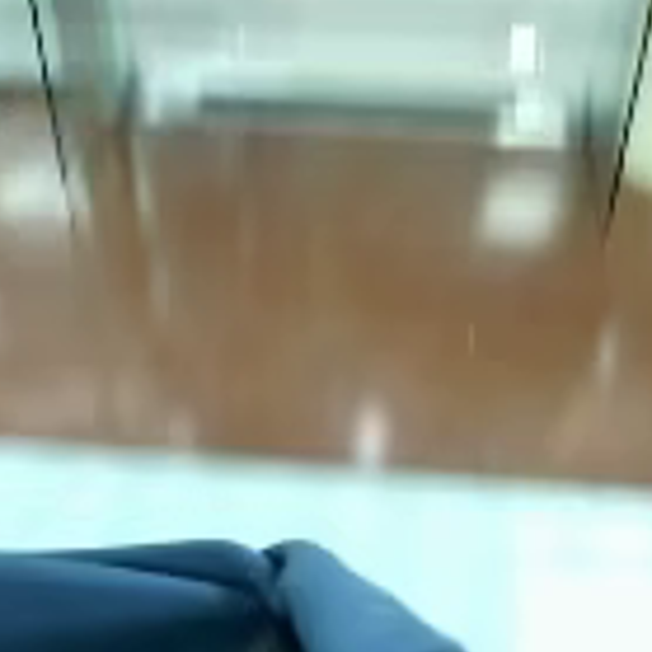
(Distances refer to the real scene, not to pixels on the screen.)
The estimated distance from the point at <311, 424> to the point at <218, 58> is 538mm.
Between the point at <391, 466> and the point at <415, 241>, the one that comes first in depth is the point at <391, 466>.
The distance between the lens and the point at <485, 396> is 1003mm.
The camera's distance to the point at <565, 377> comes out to 1020mm.
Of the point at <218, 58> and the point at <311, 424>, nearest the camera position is the point at <311, 424>.
